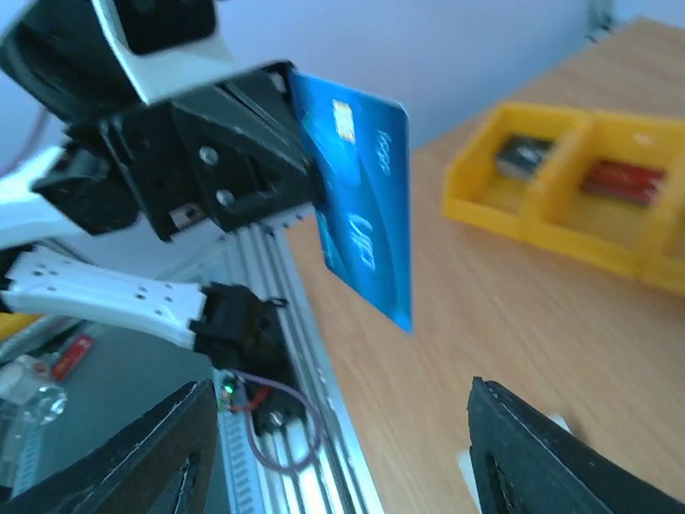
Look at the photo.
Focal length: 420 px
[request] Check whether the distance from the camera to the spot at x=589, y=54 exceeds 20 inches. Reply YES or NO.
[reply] YES
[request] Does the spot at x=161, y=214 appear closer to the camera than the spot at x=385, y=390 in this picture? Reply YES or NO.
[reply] YES
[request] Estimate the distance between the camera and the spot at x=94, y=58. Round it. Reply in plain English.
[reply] Roughly 9 inches from the viewpoint.
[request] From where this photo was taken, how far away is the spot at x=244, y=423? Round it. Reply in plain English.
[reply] The camera is 21 inches from the spot at x=244, y=423.
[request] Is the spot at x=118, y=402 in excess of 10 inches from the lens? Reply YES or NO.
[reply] YES
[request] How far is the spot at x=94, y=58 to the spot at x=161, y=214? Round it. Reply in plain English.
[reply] ~4 inches
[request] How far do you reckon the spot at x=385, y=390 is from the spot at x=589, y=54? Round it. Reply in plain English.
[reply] Around 25 inches, point to point.
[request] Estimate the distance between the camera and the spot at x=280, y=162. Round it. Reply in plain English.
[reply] Depth: 6 inches.
